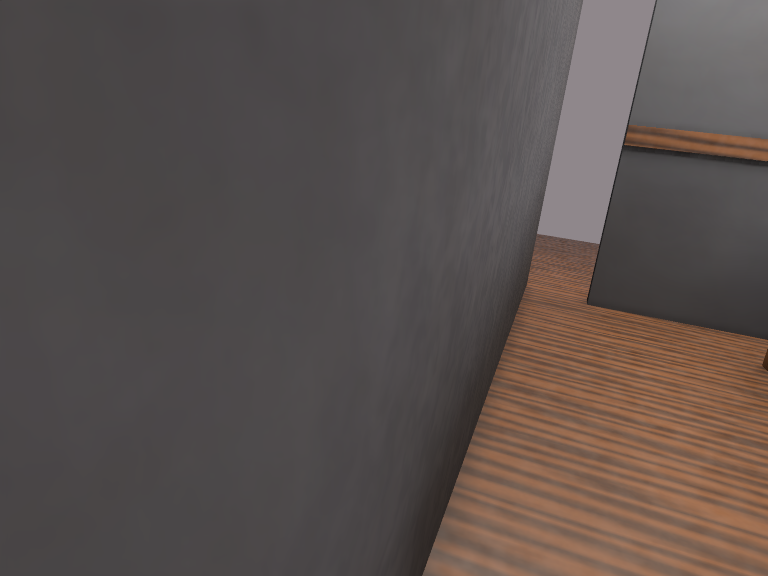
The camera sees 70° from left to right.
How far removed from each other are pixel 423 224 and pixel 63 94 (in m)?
0.285

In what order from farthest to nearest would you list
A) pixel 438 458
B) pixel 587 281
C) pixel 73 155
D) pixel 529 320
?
pixel 587 281 → pixel 529 320 → pixel 438 458 → pixel 73 155

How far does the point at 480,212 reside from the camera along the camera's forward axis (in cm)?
61.8

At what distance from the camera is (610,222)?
2.342 m

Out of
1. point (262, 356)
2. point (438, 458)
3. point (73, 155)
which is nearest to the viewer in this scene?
point (73, 155)

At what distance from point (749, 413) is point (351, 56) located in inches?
66.92

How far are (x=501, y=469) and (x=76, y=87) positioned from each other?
3.601ft

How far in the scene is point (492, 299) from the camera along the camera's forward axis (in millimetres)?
993

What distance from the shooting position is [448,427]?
73.4 centimetres

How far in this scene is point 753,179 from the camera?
2.144m

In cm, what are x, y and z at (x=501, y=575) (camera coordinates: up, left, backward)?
(-42.7, -17.4, -80.7)

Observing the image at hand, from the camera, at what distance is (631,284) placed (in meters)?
2.368

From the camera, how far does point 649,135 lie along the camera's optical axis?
7.246 feet

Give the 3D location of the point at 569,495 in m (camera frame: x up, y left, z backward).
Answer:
(-0.390, -0.349, -1.023)

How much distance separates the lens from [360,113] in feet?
0.734

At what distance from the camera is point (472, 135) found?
0.475 metres

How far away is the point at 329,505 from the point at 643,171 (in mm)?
2339

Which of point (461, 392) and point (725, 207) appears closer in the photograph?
point (461, 392)

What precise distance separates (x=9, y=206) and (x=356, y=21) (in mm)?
151

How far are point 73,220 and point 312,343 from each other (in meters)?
0.130

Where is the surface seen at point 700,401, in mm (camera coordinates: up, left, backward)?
(-320, -893, -1535)

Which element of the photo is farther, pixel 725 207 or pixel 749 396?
pixel 725 207

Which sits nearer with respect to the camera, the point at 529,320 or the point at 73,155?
the point at 73,155
